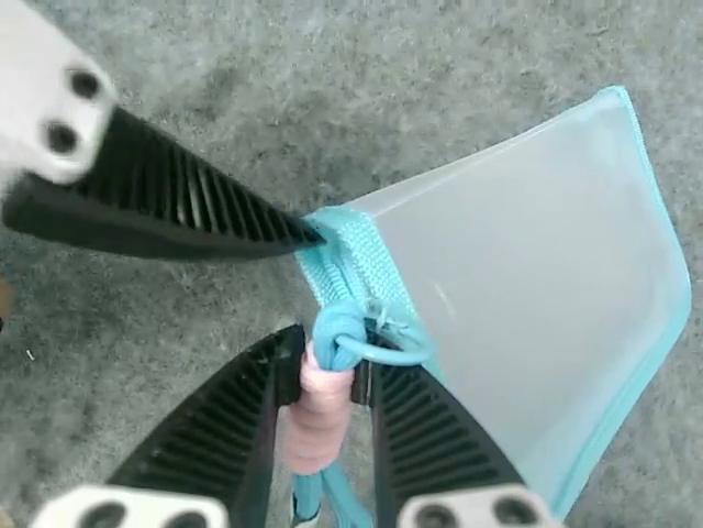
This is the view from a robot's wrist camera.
what is distance of the spot at (660,322) to the camera
No need to be exact. Answer in a sentence.
The spot at (660,322) is at a depth of 0.28 m.

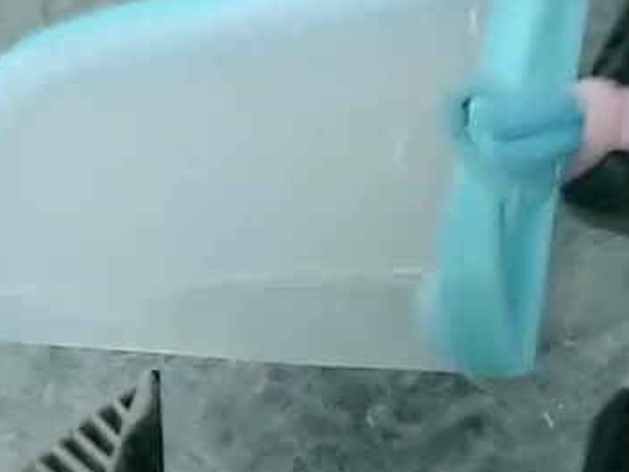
what is distance of the spot at (50,20) to the camera
No need to be exact. Answer in a sentence.
The spot at (50,20) is at a depth of 0.32 m.

